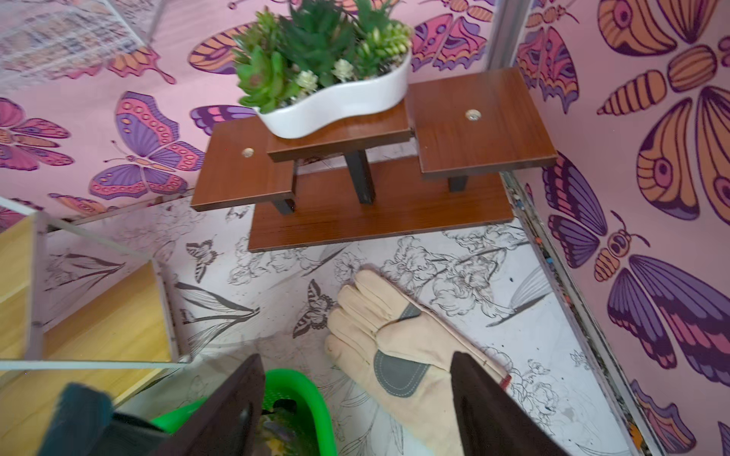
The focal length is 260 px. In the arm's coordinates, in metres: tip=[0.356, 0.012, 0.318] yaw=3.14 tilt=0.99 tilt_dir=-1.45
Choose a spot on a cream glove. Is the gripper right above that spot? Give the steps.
Cream glove: pixel (389, 344)
Where the gripper would land: (400, 378)
Gap right in the picture: about -0.012 m
Gap up in the picture: about 0.038 m
Picture right, in the arm's axes = (cos(yaw), sin(yaw)) = (cos(3.14), sin(3.14)) = (-1.000, 0.002)
Picture up, in the arm's axes = (-sin(yaw), cos(yaw)) = (-0.002, -1.000)
Move = gap right * picture right + gap up * picture up = -0.012 * (-1.000, 0.002) + 0.038 * (-0.002, -1.000) = (0.012, -0.038) m
Goal = tip + move = (0.356, 0.012) + (0.012, -0.038) = (0.368, -0.026) m
Length of the move = sqrt(0.012^2 + (-0.038)^2) = 0.040 m
Lined up (within 0.02 m)? 0.040 >= 0.02, so no
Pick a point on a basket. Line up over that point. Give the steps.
Basket: pixel (287, 383)
Where the gripper would land: (400, 378)
Gap right in the picture: about -0.129 m
Gap up in the picture: about -0.007 m
Picture right, in the arm's axes = (cos(yaw), sin(yaw)) = (cos(3.14), sin(3.14)) = (-1.000, 0.002)
Picture up, in the arm's axes = (-sin(yaw), cos(yaw)) = (-0.002, -1.000)
Move = gap right * picture right + gap up * picture up = -0.129 * (-1.000, 0.002) + (-0.007) * (-0.002, -1.000) = (0.129, 0.007) m
Goal = tip + move = (0.356, 0.012) + (0.129, 0.007) = (0.485, 0.019) m
Length of the move = sqrt(0.129^2 + 0.007^2) = 0.129 m
Lined up before the move (within 0.02 m)? 0.129 >= 0.02, so no
